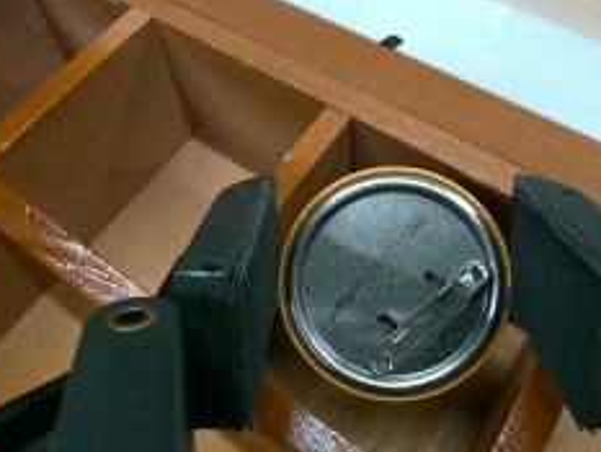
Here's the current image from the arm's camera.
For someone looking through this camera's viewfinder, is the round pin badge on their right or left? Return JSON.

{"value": "right"}

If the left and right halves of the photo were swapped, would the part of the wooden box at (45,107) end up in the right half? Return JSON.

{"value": "yes"}

